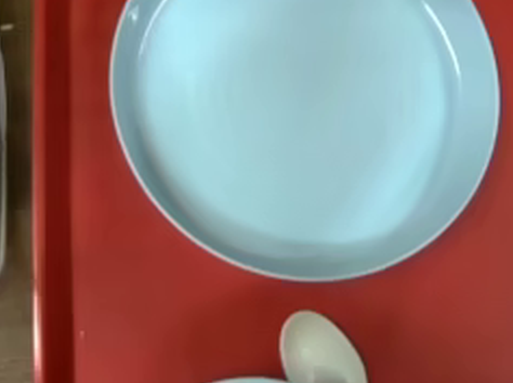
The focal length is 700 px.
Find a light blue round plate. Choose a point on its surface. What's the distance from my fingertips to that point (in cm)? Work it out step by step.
Where the fingertips would meet: pixel (241, 365), depth ≈ 9.5 cm
Light blue round plate: pixel (301, 83), depth ≈ 34.6 cm
Ahead = object depth - fingertip depth = 34.6 - 9.5 = 25.1 cm
Right of the fingertips ≈ 2.7 cm
Down from the fingertips ≈ -5.0 cm
Total distance = sqrt(ahead^2 + right^2 + down^2) = sqrt(25.1^2 + 2.7^2 + (-5.0)^2) = 25.7 cm
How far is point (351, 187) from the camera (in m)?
0.34
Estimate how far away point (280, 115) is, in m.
0.34
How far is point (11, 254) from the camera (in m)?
0.32
